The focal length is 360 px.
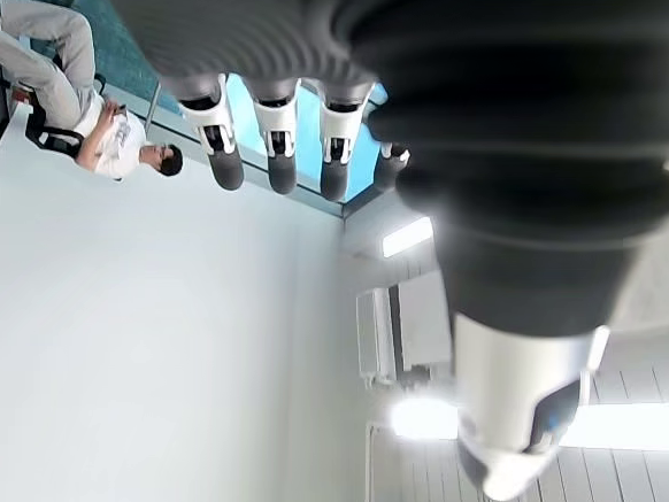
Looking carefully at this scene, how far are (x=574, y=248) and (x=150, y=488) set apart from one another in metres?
2.18

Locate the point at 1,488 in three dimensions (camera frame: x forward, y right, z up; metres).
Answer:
(1.452, -1.451, -1.036)

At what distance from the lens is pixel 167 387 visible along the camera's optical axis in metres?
1.87

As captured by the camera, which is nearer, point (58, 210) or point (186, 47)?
point (186, 47)

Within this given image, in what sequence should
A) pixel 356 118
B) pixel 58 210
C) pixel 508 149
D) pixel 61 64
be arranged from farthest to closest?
pixel 58 210
pixel 61 64
pixel 356 118
pixel 508 149

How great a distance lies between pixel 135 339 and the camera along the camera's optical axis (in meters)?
1.91

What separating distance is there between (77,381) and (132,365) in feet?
0.80

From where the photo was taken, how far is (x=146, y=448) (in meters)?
1.72

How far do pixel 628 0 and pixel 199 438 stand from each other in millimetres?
2193

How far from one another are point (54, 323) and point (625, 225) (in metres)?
2.33

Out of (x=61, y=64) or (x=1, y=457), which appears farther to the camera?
(x=61, y=64)

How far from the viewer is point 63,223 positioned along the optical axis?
6.598ft

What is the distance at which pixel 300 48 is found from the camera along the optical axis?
0.07 meters

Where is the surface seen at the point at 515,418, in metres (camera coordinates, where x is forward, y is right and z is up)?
(0.074, 0.038, -0.036)

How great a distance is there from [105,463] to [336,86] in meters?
2.16

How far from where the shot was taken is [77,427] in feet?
5.41

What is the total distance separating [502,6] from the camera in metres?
0.04

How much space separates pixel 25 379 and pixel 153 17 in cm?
224.5

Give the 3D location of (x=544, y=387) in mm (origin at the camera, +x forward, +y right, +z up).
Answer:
(70, 42, -28)

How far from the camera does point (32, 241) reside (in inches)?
75.06

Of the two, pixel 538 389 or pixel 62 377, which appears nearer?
pixel 538 389

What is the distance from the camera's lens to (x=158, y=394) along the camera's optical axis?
1838 millimetres

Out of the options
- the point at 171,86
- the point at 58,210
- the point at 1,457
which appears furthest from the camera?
the point at 58,210
